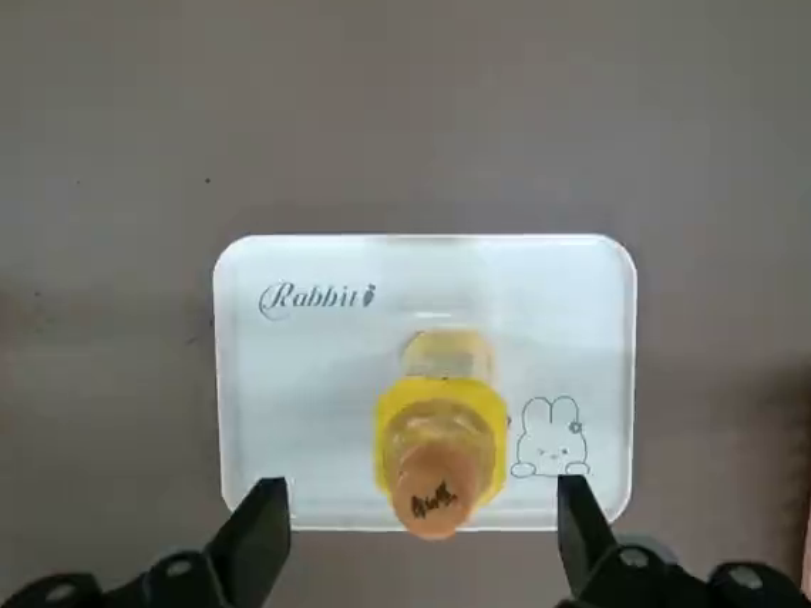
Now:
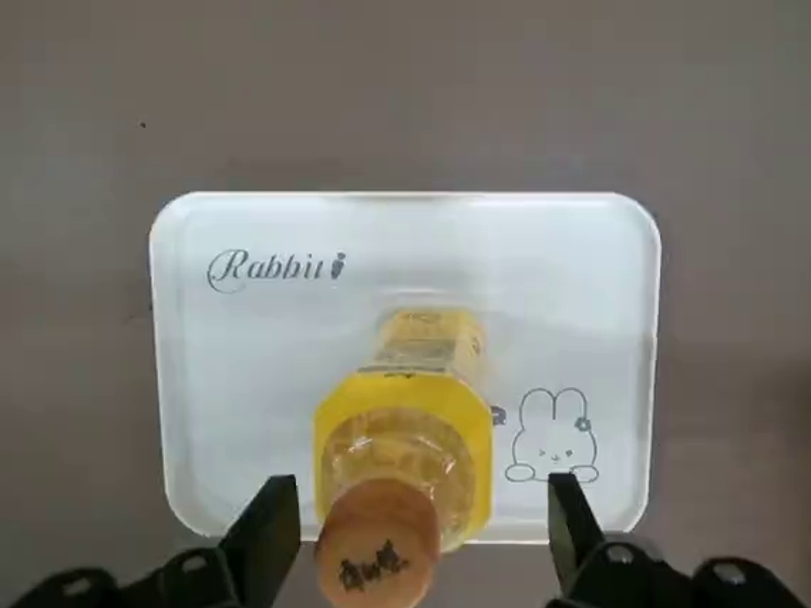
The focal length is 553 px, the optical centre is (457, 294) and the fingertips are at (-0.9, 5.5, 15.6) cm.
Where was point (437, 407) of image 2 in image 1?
[468, 401]
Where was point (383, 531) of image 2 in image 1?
[440, 475]
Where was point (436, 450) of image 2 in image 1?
[469, 430]
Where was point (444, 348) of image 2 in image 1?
[466, 360]
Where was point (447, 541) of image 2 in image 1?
[477, 492]
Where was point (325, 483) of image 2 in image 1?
[388, 453]
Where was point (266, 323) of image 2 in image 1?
[308, 344]
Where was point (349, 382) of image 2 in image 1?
[400, 383]
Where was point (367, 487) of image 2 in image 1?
[426, 448]
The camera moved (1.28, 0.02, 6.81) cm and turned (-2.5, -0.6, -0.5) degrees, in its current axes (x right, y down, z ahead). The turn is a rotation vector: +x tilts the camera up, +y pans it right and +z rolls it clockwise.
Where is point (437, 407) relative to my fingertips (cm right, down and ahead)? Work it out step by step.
Same point in image 1: (468, 401)
Lens distortion: small
Corrected for the turn = (468, 401) rotated by (2.5, 0.6, 0.5) degrees = (473, 376)
Parallax in x = 473 - 437 = 36 px
Pixels from centre = 473 - 457 = 16 px
Depth = (focal length · move right - pixels from centre · move ahead) / parallax = (553 · 1.28 - 16 · 6.81) / 36 = (707.84 - 108.96) / 36 = 598.88 / 36 = 16.6 cm
Right of the camera = (x - centre x) · depth / focal length = (437 - 457) · 16.6 / 553 = -0.6 cm
Down from the camera = (y - centre y) · depth / focal length = (407 - 294) · 16.6 / 553 = 3.4 cm
From the fingertips = (right, down, depth) - fingertips = (-0.6, 3.4, 16.6) - (-0.9, 5.5, 15.6) = (0.3, -2.1, 1.0) cm
Between the fingers? no
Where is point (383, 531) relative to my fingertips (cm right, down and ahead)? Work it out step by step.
Same point in image 1: (440, 475)
Lens distortion: small
Corrected for the turn = (440, 475) rotated by (2.5, 0.6, 0.5) degrees = (445, 448)
Parallax in y = 448 - 531 = -83 px
Pixels from centre = 448 - 294 = 154 px
Depth = (focal length · move down - pixels from centre · move ahead) / parallax = (553 · 0.02 - 154 · 6.81) / (-83) = (11.06 - 1048.74) / (-83) = -1037.68 / (-83) = 12.5 cm
Right of the camera = (x - centre x) · depth / focal length = (383 - 457) · 12.5 / 553 = -1.7 cm
Down from the camera = (y - centre y) · depth / focal length = (531 - 294) · 12.5 / 553 = 5.4 cm
From the fingertips = (right, down, depth) - fingertips = (-1.7, 5.4, 12.5) - (-0.9, 5.5, 15.6) = (-0.8, -0.1, -3.1) cm
Between the fingers? maybe
